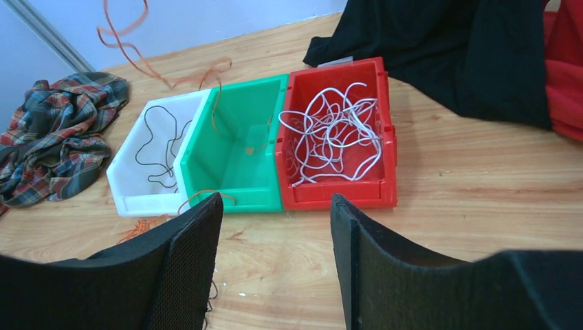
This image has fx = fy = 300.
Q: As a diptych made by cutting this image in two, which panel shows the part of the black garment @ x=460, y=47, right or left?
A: right
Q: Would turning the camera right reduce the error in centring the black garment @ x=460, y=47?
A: yes
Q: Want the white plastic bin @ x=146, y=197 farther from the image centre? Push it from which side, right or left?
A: right
